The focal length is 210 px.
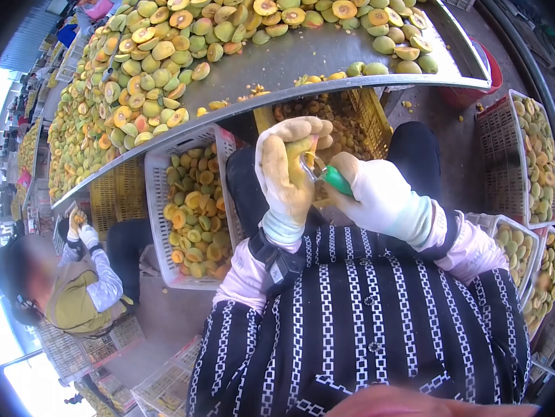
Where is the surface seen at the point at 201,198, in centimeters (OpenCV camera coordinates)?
(-26.5, -3.5, 70.6)

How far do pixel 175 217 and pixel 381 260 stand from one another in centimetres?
68.8

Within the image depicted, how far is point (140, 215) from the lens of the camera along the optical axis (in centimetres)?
99.6

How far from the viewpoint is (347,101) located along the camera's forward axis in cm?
77.5

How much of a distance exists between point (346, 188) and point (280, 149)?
3.12 inches

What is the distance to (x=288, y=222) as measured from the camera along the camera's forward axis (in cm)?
26.3

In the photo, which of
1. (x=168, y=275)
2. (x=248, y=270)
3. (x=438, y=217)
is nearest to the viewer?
(x=438, y=217)

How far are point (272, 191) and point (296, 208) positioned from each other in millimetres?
39

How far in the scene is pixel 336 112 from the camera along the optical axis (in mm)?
778

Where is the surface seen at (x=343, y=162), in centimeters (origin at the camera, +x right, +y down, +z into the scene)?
(6.6, -4.7, 20.4)

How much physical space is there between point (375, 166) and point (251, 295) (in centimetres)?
23.8

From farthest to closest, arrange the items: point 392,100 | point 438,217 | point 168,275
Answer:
point 168,275 → point 392,100 → point 438,217

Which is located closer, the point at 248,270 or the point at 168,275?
the point at 248,270

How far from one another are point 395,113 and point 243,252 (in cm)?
82.9

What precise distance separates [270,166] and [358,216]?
108 millimetres

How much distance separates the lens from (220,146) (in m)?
0.603

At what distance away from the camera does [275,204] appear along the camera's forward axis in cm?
23.9

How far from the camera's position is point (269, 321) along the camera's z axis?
0.748 feet

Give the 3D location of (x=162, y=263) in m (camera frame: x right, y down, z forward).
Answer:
(-0.447, 0.213, 0.718)

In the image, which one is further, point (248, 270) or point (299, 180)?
point (248, 270)

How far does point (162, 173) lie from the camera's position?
790 mm

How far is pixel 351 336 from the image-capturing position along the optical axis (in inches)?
6.88
